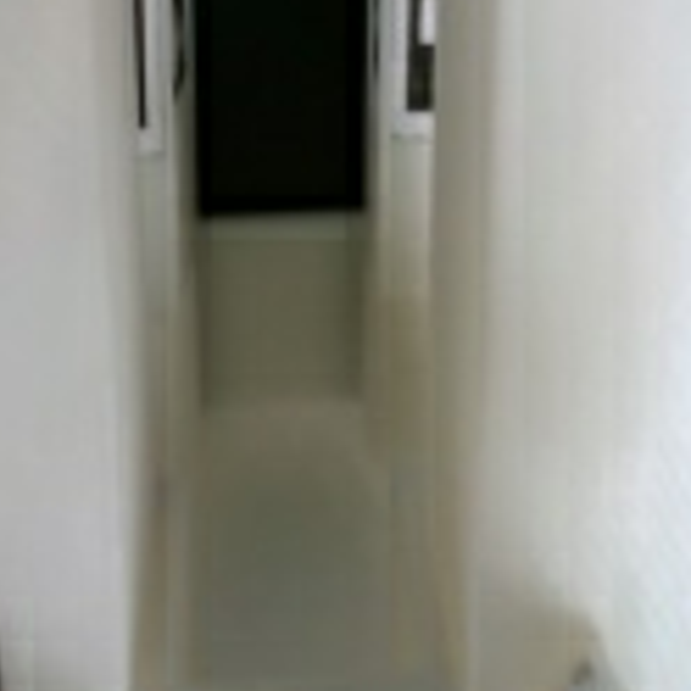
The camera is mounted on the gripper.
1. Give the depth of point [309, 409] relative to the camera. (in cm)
18.1 cm
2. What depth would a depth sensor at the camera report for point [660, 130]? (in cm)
8.9 cm
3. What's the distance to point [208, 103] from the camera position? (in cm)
18.6 cm
